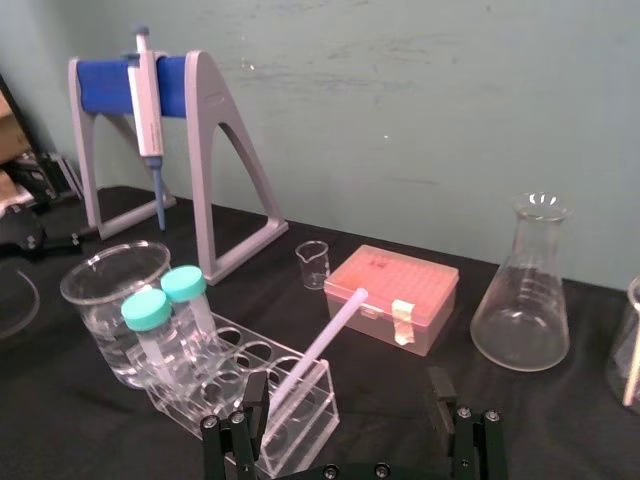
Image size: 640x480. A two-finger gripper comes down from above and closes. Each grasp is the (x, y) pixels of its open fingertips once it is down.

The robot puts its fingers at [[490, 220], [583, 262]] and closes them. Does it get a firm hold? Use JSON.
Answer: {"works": true}

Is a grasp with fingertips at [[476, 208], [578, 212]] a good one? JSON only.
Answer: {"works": false, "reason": "misses"}

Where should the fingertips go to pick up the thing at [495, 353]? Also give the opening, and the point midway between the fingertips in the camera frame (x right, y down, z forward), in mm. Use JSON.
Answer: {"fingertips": [[479, 238], [596, 244]], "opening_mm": 85, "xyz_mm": [170, -4, 314]}

